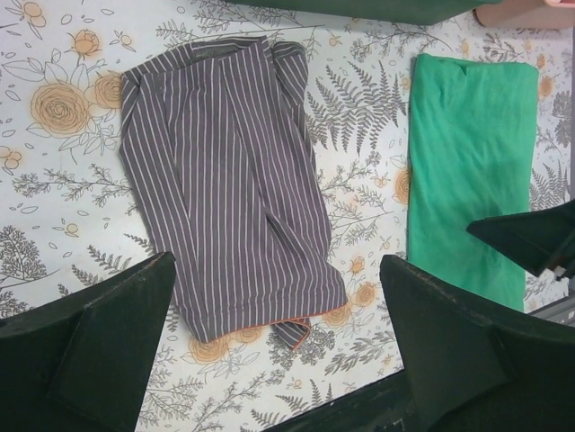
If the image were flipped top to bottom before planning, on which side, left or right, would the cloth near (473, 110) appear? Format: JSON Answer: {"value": "right"}
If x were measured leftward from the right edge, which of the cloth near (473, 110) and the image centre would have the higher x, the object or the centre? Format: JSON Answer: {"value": "the centre"}
